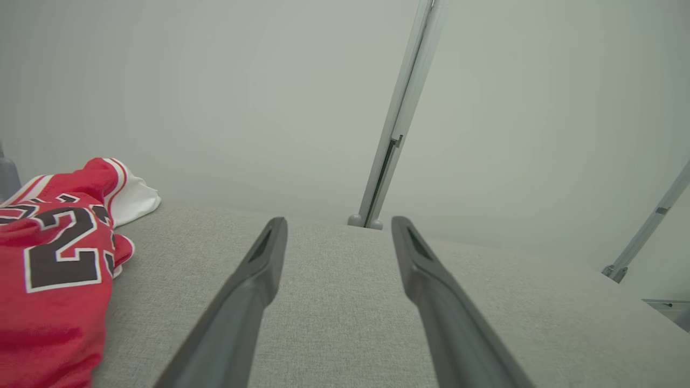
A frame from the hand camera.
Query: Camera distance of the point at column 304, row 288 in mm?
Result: I'd say 298 millimetres.
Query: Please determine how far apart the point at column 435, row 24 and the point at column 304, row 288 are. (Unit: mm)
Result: Around 660 millimetres.
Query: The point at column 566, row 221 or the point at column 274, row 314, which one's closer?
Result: It looks like the point at column 274, row 314 is nearer.
